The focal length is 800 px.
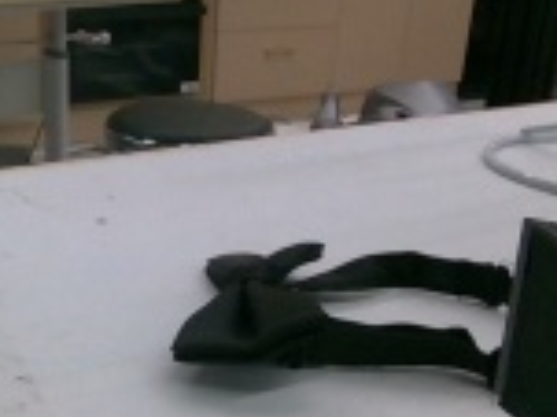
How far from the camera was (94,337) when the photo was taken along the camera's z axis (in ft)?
0.89

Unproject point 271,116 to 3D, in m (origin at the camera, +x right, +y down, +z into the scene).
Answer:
(-0.043, -0.365, 3.253)

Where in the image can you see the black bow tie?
(282, 315)

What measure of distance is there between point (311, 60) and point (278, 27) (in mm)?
214

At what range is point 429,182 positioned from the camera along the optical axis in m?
0.47

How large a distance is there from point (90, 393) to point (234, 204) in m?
0.19

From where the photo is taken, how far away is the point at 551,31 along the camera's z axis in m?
1.77

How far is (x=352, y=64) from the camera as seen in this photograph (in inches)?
133.53

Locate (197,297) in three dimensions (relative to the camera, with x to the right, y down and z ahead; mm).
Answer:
(-32, 34, 308)

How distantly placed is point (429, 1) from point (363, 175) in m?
3.20

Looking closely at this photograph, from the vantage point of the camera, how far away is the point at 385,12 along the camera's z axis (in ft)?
11.16

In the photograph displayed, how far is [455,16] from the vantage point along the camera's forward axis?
3622mm

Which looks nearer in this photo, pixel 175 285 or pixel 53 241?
pixel 175 285

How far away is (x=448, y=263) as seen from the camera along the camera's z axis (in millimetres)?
327

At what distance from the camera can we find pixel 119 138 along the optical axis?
4.733ft

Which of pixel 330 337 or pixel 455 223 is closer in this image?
pixel 330 337

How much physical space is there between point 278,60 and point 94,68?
740 millimetres

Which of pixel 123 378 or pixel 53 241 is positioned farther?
pixel 53 241
